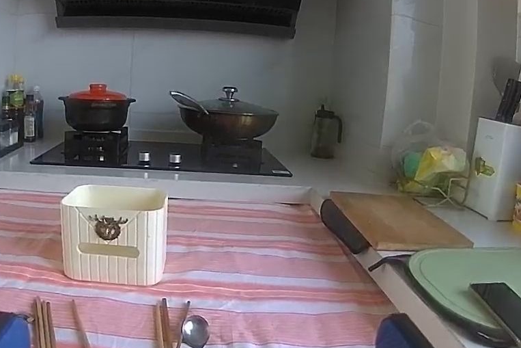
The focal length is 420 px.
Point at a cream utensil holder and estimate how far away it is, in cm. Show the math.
Location: (111, 228)
Edge pixels: (62, 233), (166, 237)
Apparent span = √((166 − 62)² + (237 − 233)²) = 104 px
Real span ≈ 16.2 cm
Depth = focal length × real span / apparent span = 420 × 16.2 / 104 = 65.4 cm
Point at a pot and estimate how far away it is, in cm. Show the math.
Location: (225, 119)
Edge pixels: (181, 118), (275, 110)
Apparent span = √((275 − 181)² + (118 − 110)²) = 94 px
Real span ≈ 28.9 cm
Depth = focal length × real span / apparent span = 420 × 28.9 / 94 = 129.1 cm
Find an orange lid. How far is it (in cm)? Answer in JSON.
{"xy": [96, 91], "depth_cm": 127.6}
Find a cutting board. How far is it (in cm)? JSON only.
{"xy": [392, 221], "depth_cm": 76.4}
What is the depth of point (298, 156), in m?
1.462
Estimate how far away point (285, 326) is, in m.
0.547
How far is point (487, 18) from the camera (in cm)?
87.7
